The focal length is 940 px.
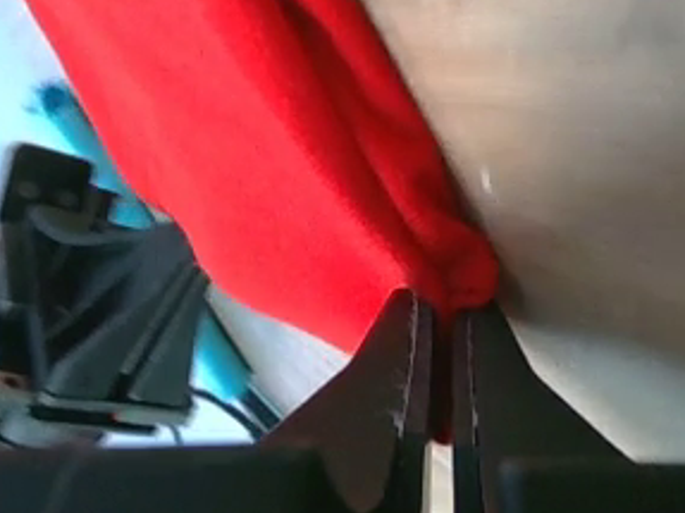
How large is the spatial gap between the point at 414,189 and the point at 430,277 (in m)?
0.01

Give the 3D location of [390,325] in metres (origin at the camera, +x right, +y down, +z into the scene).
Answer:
(0.007, 0.009, 0.127)

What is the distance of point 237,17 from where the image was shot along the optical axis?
0.442 ft

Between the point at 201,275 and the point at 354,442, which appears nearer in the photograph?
the point at 354,442

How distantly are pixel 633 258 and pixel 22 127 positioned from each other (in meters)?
0.77

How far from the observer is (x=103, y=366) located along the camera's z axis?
34.9 centimetres

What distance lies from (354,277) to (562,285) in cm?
4.8

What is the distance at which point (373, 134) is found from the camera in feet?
0.45

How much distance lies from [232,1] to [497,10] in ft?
0.16

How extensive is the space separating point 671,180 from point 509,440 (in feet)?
0.10

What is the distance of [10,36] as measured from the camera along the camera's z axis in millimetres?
766

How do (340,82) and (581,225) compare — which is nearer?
(581,225)

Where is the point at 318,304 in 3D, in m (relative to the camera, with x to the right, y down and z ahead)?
(-0.004, 0.009, 0.192)

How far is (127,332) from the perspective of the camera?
13.56 inches

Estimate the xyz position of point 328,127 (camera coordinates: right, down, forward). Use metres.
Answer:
(-0.002, -0.019, 0.138)

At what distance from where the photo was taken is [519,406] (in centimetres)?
9.6

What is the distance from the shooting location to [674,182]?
8.8 cm

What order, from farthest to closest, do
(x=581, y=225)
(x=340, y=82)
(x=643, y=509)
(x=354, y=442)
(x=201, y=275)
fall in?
(x=201, y=275)
(x=340, y=82)
(x=581, y=225)
(x=354, y=442)
(x=643, y=509)

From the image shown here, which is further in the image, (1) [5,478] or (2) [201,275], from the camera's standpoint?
(2) [201,275]

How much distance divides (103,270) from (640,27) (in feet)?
1.04

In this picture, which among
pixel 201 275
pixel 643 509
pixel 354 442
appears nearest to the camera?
pixel 643 509

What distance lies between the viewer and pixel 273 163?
0.16 m

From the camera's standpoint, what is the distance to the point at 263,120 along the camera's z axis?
0.15 meters
